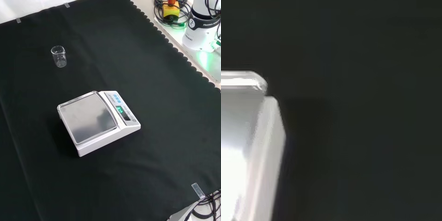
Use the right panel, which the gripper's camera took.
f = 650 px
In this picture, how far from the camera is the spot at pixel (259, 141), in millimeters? Approx. 531 millimeters
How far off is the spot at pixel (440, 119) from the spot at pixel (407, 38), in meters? Approx. 0.125 meters
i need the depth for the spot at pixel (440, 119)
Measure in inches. Approx. 24.2 inches
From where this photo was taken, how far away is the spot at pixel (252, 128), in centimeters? Approx. 52.6 centimeters
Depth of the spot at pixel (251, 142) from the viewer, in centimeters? Approx. 51.6 centimeters
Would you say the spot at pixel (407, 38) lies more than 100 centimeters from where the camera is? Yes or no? No
